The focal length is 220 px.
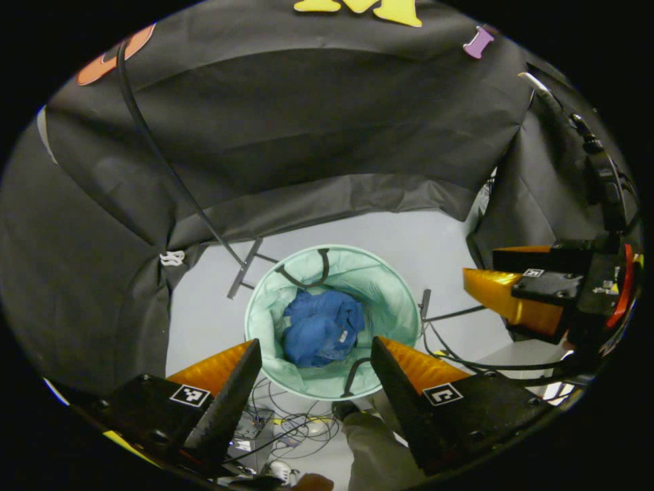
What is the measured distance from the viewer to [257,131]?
1.678 ft

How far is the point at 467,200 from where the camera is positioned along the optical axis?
35.42 inches

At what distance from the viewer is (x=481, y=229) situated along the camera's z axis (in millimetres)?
891

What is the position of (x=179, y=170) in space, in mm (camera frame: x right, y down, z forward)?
(-464, -274, 535)

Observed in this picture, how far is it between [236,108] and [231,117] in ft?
0.11

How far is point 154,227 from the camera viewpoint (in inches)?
26.80

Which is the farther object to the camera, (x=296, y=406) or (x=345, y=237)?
(x=345, y=237)

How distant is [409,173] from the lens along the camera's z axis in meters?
0.78

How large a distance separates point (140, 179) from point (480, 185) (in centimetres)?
135.0

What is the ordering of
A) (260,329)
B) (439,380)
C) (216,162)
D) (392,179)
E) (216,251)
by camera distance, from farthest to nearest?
(216,251), (392,179), (216,162), (260,329), (439,380)

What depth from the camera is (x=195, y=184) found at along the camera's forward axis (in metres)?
0.62

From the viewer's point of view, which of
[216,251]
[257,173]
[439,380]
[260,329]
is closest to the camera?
[439,380]

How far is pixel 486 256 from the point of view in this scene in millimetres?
960

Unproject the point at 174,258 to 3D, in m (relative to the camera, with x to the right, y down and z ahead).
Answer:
(-0.719, 0.065, 0.842)

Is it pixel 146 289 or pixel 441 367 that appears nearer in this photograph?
pixel 441 367

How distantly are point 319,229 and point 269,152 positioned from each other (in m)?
0.51

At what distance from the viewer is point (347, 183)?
2.666 feet

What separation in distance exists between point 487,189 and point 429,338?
94.9 cm

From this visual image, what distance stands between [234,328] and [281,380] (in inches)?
23.70

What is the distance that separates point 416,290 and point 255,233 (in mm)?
777

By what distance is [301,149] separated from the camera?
61.3 centimetres

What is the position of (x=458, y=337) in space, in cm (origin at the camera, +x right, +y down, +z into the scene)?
(59.4, 46.5, 76.6)
